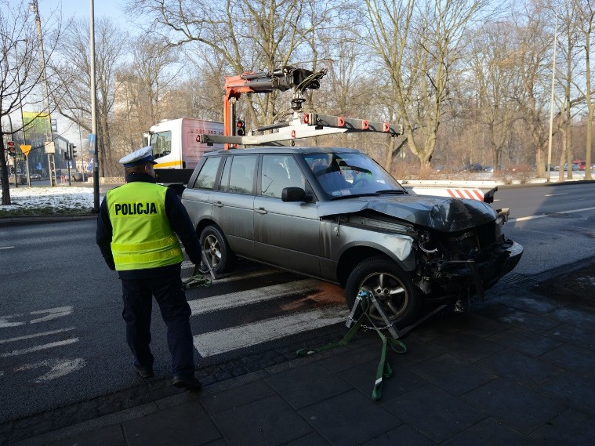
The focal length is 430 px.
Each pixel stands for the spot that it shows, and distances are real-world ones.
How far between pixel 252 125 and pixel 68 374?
25392mm

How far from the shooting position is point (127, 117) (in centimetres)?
4732

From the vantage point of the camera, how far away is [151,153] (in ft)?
11.3

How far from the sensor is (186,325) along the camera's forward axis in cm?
333

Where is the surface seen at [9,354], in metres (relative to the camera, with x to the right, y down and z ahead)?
(-2.66, 1.22, 3.99)

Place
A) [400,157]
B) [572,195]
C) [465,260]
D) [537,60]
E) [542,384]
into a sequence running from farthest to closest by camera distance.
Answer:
[400,157] > [537,60] > [572,195] > [465,260] > [542,384]

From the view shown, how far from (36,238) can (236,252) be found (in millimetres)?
6670

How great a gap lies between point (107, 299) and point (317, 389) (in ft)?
11.4

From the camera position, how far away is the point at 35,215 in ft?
44.4

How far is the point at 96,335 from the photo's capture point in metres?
4.36

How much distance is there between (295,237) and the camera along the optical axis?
5.09 metres

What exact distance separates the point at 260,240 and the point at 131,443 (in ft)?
10.5

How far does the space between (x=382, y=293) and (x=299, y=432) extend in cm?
185

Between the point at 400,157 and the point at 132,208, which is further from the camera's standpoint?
the point at 400,157

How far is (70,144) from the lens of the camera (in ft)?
81.8

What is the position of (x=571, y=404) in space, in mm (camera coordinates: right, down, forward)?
(1902, 1255, 2944)

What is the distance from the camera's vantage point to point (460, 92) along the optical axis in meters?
36.1

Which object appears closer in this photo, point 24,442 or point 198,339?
point 24,442

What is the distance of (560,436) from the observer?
2612 mm

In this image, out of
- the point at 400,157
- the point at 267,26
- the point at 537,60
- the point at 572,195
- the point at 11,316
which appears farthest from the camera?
the point at 400,157

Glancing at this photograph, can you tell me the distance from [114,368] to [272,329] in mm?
1527

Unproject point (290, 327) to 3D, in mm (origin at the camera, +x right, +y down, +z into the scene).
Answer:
(-74, 1100, 4517)

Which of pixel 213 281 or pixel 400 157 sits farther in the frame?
pixel 400 157
